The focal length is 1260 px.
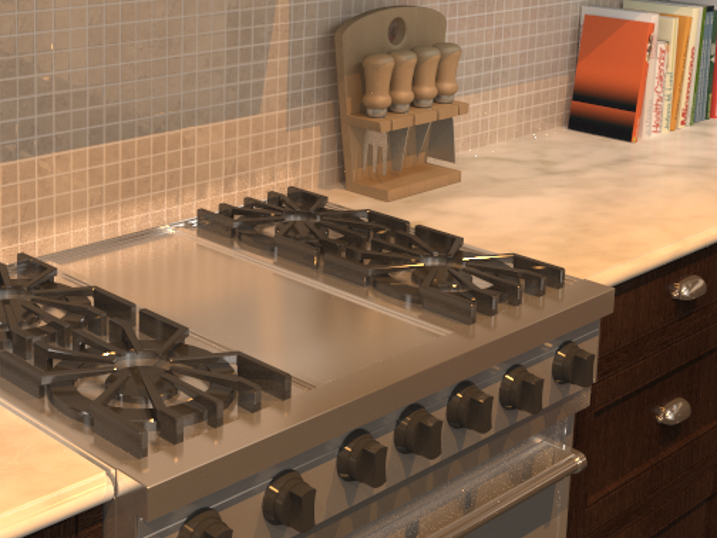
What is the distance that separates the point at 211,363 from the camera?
1619 mm

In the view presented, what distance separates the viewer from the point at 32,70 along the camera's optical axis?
1.88m

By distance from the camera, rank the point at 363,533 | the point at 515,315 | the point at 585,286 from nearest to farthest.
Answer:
the point at 363,533
the point at 515,315
the point at 585,286

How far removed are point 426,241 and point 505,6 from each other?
0.85 metres

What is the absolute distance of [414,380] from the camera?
1647 millimetres

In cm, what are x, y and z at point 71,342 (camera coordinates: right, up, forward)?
(-38, -10, 169)

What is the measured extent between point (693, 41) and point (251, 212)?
4.49 feet

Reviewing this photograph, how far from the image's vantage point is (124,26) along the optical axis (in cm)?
199

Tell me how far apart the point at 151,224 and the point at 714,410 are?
115 centimetres

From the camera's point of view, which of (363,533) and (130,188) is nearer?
(363,533)

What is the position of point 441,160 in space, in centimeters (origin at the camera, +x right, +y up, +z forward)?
(17, 22, 255)

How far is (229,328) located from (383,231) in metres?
0.45

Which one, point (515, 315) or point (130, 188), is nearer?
point (515, 315)

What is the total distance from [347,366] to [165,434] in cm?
31

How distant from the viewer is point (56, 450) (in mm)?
1412

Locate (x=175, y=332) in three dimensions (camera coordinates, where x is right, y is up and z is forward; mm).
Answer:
(-238, -82, 1658)

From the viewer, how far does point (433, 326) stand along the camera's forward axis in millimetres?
1808

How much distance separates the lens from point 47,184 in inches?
77.2

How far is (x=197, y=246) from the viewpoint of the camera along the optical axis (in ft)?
6.83

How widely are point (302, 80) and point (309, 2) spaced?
15cm

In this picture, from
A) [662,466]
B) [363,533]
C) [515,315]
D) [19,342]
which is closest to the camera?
[19,342]

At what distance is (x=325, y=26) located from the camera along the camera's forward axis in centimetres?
235

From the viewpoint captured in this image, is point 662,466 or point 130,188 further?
point 662,466
